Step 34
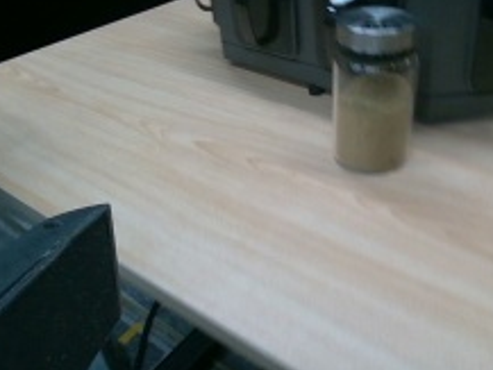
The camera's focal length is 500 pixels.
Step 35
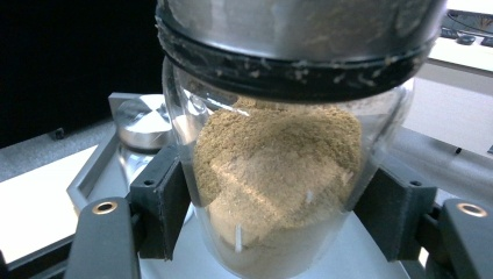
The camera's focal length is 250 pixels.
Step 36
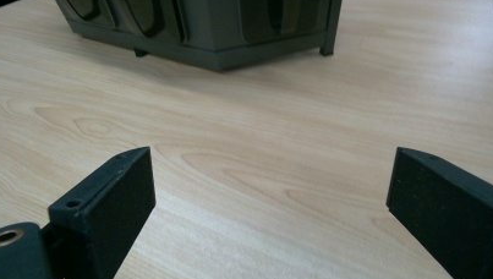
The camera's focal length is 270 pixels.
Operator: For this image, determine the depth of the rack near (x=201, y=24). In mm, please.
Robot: 286 millimetres
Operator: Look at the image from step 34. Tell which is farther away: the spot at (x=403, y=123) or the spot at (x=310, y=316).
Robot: The spot at (x=403, y=123)
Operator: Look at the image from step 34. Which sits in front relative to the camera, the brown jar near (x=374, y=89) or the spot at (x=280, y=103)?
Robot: The brown jar near (x=374, y=89)
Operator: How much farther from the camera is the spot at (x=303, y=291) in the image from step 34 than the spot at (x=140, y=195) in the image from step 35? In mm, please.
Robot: 206 millimetres
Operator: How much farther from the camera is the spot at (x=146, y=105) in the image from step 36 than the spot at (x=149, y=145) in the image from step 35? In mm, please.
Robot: 115 millimetres
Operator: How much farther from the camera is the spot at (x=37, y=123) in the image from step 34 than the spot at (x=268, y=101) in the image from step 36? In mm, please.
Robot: 207 millimetres
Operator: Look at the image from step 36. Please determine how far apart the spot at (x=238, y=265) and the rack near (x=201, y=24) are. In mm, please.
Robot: 239 millimetres
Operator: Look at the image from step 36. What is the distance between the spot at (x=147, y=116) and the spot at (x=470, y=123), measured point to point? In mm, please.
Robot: 312 millimetres
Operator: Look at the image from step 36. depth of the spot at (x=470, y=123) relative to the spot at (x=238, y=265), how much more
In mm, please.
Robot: 74 millimetres
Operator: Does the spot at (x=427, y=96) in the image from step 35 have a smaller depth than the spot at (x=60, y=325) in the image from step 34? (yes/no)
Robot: No
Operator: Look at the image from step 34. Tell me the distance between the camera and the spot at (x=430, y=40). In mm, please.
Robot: 360 millimetres
